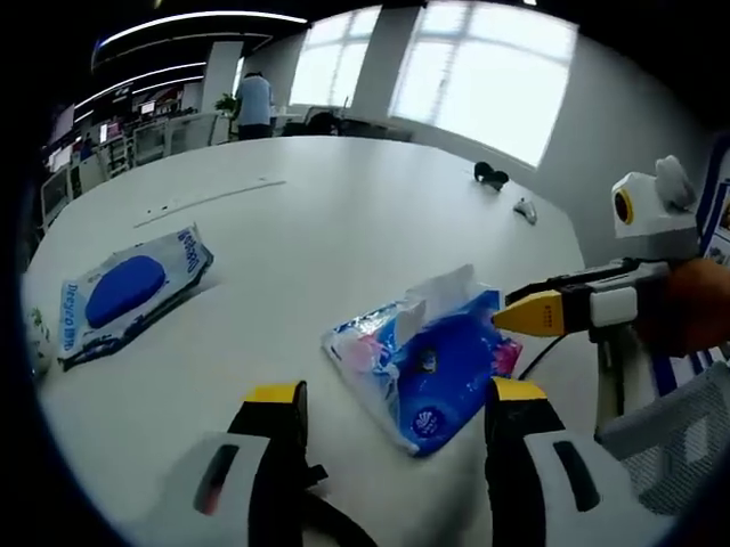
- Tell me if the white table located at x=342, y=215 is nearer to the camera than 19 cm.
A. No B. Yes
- A
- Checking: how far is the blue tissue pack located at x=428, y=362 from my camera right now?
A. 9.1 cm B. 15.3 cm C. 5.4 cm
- B
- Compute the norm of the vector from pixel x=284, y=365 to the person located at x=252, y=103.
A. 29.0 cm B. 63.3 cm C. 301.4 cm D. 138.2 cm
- C
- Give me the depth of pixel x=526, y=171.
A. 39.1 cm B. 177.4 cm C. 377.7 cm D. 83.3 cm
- B
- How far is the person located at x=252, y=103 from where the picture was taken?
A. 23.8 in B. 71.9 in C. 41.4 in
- B
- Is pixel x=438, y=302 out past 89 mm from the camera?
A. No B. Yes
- B
